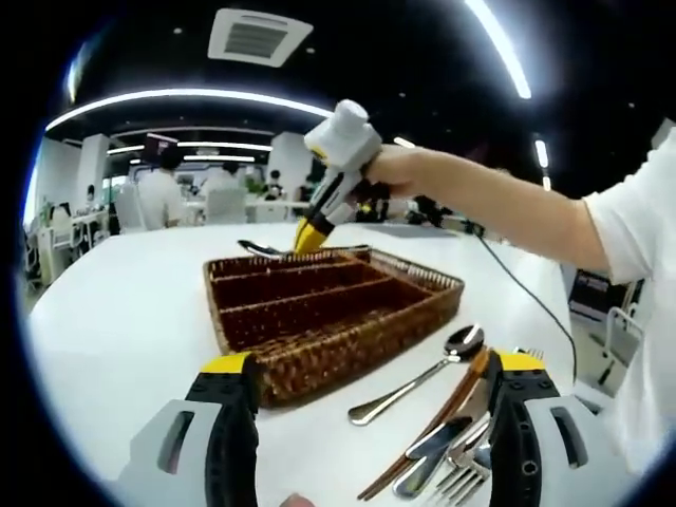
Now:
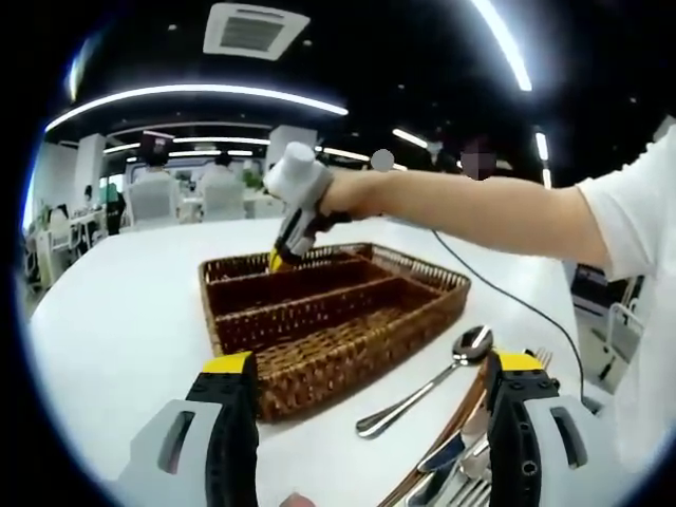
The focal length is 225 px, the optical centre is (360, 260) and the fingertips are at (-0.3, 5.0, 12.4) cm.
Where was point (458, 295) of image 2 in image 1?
[451, 295]
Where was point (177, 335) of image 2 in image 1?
[179, 331]
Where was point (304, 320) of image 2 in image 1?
[303, 316]
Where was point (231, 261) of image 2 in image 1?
[235, 261]
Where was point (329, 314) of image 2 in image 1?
[326, 311]
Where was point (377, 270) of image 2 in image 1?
[373, 272]
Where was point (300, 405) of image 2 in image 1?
[296, 391]
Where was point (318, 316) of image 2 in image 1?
[316, 313]
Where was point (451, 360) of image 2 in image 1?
[442, 356]
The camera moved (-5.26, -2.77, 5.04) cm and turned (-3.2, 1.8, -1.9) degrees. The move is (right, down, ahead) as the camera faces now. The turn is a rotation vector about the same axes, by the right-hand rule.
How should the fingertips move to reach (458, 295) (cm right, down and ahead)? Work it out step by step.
Same point in image 1: (451, 295)
Lens distortion: too large to triangulate
Estimated depth ≈ 28.3 cm
Right of the camera ≈ 13.5 cm
Down from the camera ≈ 4.7 cm
Offset = (right, down, depth) - fingertips = (13.5, 4.7, 28.3) - (-0.3, 5.0, 12.4) = (13.8, -0.3, 15.9) cm
Between the fingers? no
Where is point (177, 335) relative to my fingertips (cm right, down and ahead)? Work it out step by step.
Same point in image 1: (179, 331)
Lens distortion: too large to triangulate
Estimated depth ≈ 18.1 cm
Right of the camera ≈ -20.6 cm
Down from the camera ≈ 8.5 cm
Offset = (right, down, depth) - fingertips = (-20.6, 8.5, 18.1) - (-0.3, 5.0, 12.4) = (-20.3, 3.5, 5.7) cm
Between the fingers? no
